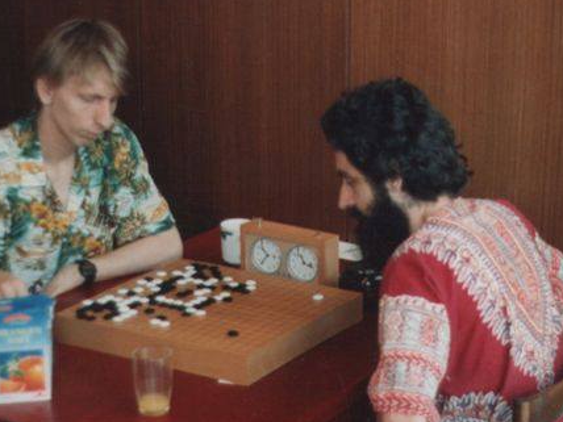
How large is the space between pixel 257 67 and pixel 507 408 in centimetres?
168

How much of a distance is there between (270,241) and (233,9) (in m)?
1.13

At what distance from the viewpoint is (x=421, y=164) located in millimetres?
1877

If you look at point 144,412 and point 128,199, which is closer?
point 144,412

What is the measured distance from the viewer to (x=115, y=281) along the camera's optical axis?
2370 millimetres

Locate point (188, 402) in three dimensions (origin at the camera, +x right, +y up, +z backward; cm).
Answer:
(-15, -32, -177)

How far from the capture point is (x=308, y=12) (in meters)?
3.04

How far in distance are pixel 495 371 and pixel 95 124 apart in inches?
46.1

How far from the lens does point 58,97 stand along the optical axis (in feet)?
8.09

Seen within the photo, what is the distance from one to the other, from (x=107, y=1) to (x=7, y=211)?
1.26m

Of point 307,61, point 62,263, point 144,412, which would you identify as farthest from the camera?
point 307,61

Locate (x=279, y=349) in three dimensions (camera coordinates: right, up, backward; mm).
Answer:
(-3, -246, -1895)

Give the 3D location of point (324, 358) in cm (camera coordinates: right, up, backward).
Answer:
(8, -27, -196)

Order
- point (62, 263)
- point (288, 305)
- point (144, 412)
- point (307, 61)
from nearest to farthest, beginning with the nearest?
point (144, 412), point (288, 305), point (62, 263), point (307, 61)

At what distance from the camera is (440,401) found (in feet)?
5.83

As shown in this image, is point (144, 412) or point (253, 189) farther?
point (253, 189)

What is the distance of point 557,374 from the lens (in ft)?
6.09

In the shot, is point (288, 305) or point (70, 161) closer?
point (288, 305)

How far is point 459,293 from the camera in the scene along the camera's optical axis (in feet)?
5.46

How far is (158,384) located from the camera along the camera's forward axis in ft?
5.66

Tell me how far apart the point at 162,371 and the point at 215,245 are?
0.99 metres

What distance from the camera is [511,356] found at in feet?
5.64

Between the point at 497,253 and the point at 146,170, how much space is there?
1.16 metres
